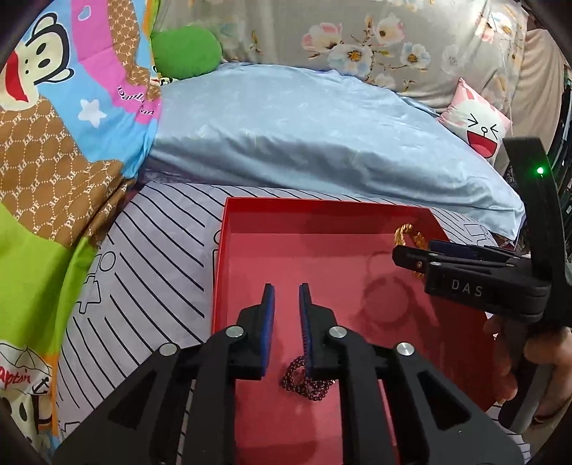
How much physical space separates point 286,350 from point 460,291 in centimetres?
13.2

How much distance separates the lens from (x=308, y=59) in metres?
0.794

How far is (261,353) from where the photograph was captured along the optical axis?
0.070 m

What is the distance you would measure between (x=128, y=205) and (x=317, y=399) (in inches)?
12.06

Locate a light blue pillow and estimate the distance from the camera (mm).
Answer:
(321, 136), 345 mm

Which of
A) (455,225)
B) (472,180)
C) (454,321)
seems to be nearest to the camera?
(454,321)

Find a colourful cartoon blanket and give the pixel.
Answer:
(54,142)

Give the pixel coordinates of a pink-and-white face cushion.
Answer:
[478,125]

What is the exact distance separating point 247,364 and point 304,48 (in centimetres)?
112.2

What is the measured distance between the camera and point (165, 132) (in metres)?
0.303

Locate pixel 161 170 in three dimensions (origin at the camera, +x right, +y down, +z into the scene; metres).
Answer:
(-0.221, -0.109, 0.334)

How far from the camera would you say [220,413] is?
1.59 inches

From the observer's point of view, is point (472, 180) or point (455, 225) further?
point (472, 180)

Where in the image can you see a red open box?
(228,229)

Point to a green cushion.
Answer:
[186, 49]

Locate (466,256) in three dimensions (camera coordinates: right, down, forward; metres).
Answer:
(0.169, 0.022, 0.155)

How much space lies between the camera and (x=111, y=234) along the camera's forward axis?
0.671 feet

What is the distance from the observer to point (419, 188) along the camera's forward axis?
383 millimetres

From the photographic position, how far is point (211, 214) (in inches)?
9.67

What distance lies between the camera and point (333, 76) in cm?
78.2

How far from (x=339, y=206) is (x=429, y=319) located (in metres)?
0.157

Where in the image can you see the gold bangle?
(408, 231)

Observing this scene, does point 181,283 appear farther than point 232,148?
No
